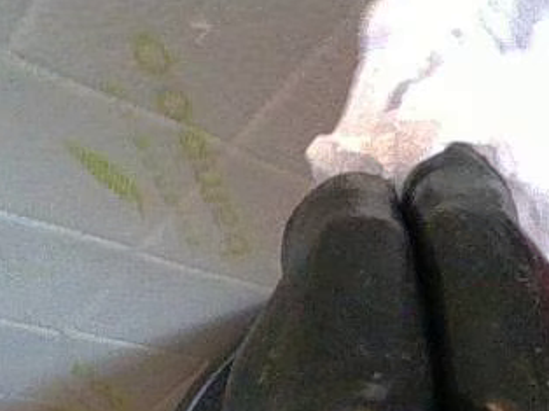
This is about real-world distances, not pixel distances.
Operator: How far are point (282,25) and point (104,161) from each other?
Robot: 12.0 centimeters
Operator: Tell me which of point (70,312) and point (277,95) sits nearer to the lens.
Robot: point (277,95)
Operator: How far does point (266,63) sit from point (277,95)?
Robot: 1.8 centimeters
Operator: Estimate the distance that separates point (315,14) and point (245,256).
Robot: 17.0 centimeters
